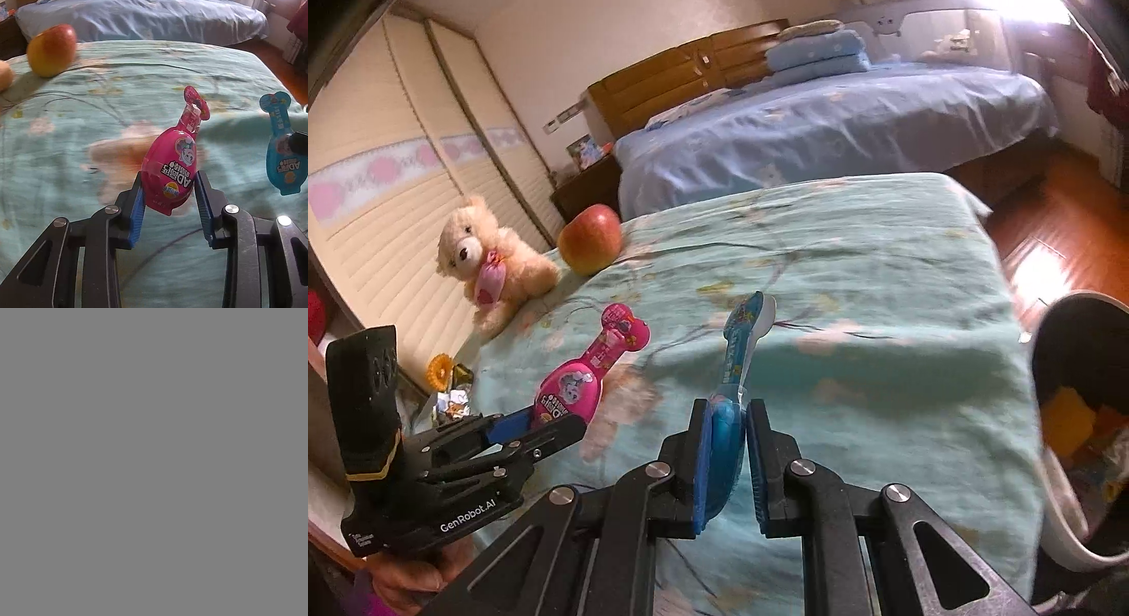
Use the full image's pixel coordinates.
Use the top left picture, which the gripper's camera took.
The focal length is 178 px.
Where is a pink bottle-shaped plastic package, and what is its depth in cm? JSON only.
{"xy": [173, 161], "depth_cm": 10.9}
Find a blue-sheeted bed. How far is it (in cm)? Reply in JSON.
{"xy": [140, 17], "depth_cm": 42.0}
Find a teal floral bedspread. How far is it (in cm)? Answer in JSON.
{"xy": [53, 135], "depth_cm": 16.0}
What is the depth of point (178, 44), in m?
0.334
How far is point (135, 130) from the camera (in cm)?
17.9
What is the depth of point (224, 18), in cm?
72.2
